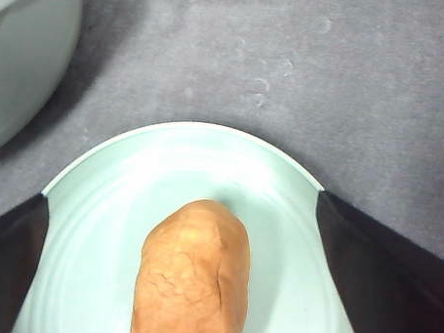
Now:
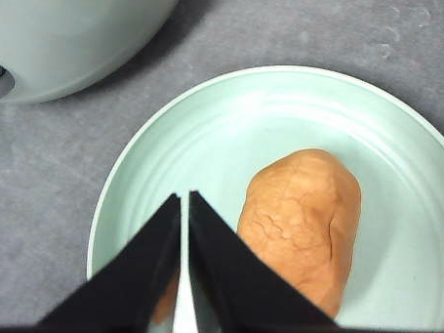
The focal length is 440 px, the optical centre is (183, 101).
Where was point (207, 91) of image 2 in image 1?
[100, 154]
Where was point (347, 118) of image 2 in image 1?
[232, 165]
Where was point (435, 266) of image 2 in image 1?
[321, 294]
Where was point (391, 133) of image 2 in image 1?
[269, 175]
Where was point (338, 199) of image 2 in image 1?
[223, 247]
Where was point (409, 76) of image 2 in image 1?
[281, 121]
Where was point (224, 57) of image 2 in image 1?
[117, 117]
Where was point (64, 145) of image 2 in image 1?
out of view
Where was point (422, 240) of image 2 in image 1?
[306, 272]
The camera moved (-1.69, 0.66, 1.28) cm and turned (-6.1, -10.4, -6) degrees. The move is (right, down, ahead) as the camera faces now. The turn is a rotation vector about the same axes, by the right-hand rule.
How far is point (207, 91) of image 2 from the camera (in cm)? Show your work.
In image 1: (100, 154)
Lens distortion: small
With the camera's turn undone = (100, 154) rotated by (6.1, 10.4, 6) degrees = (179, 102)
Disparity in x = 179 − 207 = -28 px
Pixels from centre = 179 − 183 = -4 px
Depth = (focal length × move right − pixels from centre × move ahead) / disparity = (440 × (-1.69) − (-4) × 1.28) / (-28) = (-743.6 − (-5.12)) / (-28) = -738.48 / (-28) = 26.4 cm
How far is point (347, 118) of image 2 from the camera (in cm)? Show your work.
In image 1: (232, 165)
Lens distortion: small
With the camera's turn undone = (232, 165) rotated by (6.1, 10.4, 6) degrees = (310, 128)
Disparity in x = 310 − 347 = -37 px
Pixels from centre = 310 − 183 = 127 px
Depth = (focal length × move right − pixels from centre × move ahead) / disparity = (440 × (-1.69) − 127 × 1.28) / (-37) = (-743.6 − 162.56) / (-37) = -906.16 / (-37) = 24.5 cm
